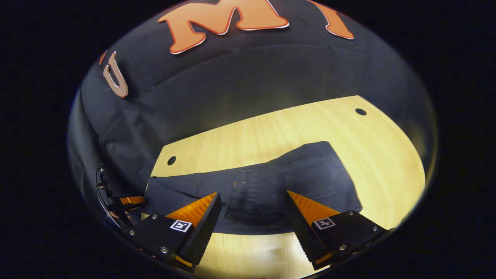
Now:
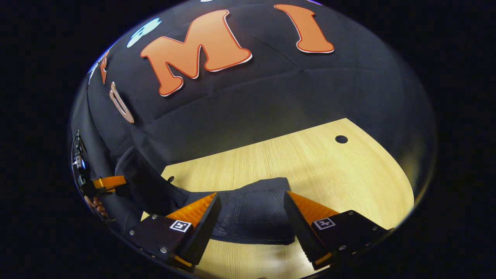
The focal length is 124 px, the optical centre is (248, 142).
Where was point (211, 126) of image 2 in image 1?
[229, 90]
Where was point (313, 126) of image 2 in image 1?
[331, 99]
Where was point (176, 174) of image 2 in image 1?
[178, 153]
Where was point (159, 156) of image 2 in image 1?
[154, 134]
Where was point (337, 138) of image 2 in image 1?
[355, 111]
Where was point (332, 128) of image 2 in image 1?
[349, 103]
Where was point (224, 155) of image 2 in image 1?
[238, 126]
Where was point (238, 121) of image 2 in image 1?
[263, 85]
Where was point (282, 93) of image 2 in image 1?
[311, 63]
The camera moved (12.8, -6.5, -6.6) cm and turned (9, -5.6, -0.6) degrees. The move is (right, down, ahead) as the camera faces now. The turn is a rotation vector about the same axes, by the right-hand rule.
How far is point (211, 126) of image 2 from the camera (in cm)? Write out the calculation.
Match in image 1: (229, 90)
Lens distortion: too large to triangulate
Estimated depth ≈ 48.4 cm
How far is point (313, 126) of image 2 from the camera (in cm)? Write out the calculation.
Match in image 1: (331, 99)
Lens distortion: too large to triangulate
Estimated depth ≈ 49.0 cm
